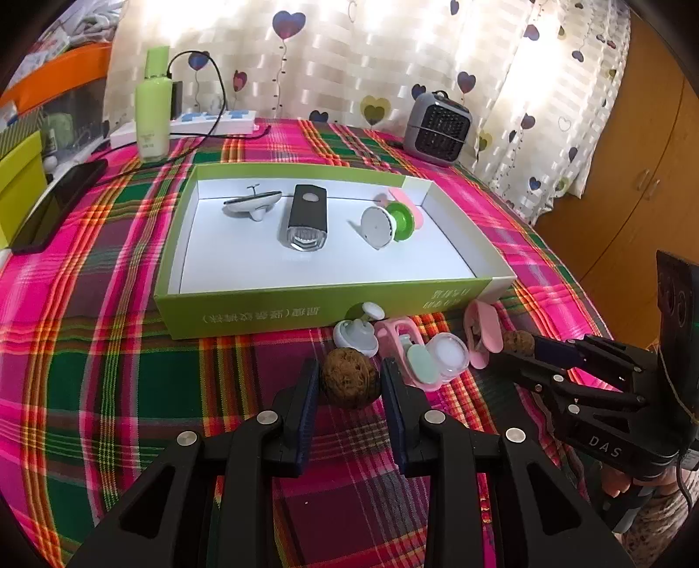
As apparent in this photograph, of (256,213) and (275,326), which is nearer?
(275,326)

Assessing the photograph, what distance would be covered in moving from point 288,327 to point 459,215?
7.63 inches

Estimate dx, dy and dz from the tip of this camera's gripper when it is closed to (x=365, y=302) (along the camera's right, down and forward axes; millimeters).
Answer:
(9, -32, 13)

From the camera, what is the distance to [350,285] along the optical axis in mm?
129

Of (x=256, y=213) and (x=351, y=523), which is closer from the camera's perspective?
(x=351, y=523)

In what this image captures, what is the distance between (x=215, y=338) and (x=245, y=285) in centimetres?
4.1

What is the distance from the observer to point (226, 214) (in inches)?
7.70

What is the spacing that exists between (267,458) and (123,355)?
0.361 feet

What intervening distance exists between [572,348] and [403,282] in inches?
5.35

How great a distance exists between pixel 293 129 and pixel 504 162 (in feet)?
2.440

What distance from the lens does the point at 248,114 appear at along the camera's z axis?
341mm

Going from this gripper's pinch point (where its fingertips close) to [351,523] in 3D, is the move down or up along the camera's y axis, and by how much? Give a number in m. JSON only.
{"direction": "down", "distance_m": 0.066}

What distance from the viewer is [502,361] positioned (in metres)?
0.148

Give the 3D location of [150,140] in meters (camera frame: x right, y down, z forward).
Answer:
(-0.238, -0.188, 0.214)

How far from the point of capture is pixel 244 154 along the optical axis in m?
0.281

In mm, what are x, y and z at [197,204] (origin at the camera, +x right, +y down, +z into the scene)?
(-130, -80, 196)

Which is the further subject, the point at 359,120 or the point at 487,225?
the point at 359,120

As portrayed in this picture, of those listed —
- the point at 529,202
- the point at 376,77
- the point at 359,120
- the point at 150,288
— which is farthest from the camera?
the point at 529,202

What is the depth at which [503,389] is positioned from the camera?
157 millimetres

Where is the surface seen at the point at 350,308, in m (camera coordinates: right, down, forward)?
(0.001, 0.006, 0.145)

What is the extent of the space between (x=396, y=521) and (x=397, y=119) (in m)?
0.680

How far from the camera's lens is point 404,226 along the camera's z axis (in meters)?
0.213

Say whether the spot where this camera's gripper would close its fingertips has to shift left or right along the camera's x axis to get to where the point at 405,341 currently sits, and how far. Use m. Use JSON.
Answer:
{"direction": "right", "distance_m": 0.030}

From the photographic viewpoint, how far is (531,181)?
0.726 meters

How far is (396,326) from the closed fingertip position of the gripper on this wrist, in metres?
0.034

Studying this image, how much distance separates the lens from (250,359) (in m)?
0.130

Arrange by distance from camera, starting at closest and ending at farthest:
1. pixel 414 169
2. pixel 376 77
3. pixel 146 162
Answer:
pixel 146 162
pixel 414 169
pixel 376 77
